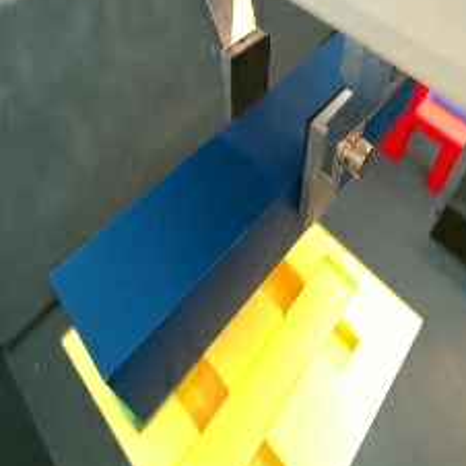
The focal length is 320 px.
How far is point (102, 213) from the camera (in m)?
0.373
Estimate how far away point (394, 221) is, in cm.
40.0
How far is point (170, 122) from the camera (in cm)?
41.0
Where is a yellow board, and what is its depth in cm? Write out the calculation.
Pixel: (287, 396)
Edges: (122, 445), (420, 318)
Apparent size = √((420 - 122)² + (445 - 318)²) = 324 px
True size ≈ 26.4 cm
Distance = focal length · true size / apparent size = 320 · 26.4 / 324 = 26.1 cm
